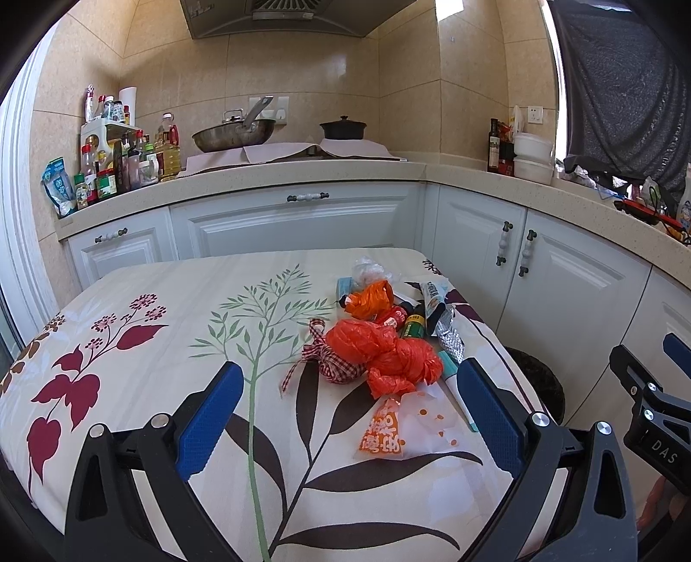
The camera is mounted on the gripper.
Operator: Tell me the distance between the camera and the surface at <313, 108>. Reply in plain English.
Robot: The camera is 1043 mm from the surface at <313, 108>.
Operator: Report the point-to-point distance between the bench at pixel <173, 311> and the surface at <510, 244>. Reply in plain English.
Robot: ~723 mm
Operator: please estimate depth for the bench at pixel <173, 311>
Reply in plain English.
Robot: Approximately 321 mm.
Operator: Compared with the surface at <277, 288>, is the surface at <510, 244> farther from the camera? True or false?
Robot: true
Operator: Let me know the depth of the surface at <537, 101>. Reply in plain English.
Robot: It's 706 mm away.
Operator: What's the as-the-crow-flies distance from the surface at <366, 515> to the surface at <537, 101>? Reply in plain English.
Robot: Close to 1393 mm.
Operator: What's the distance to the surface at <366, 515> from the camera position? Reply in plain English.
Robot: Looks like 121 mm.
Operator: Tell me the distance between the camera and the surface at <569, 210>. Reply in plain English.
Robot: The camera is 378 mm from the surface at <569, 210>.
